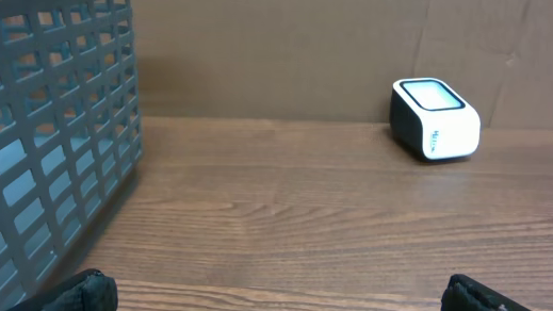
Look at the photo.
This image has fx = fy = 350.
Relative to the gripper, how far over to the left or right is the scanner near (435,118)?
(A) left: 21.1 cm (B) right: 21.1 cm
=> B
How far should the end effector advance along its axis to be level with the scanner near (435,118)?
(A) 97.9 cm (B) 60.2 cm (C) 37.1 cm
=> C
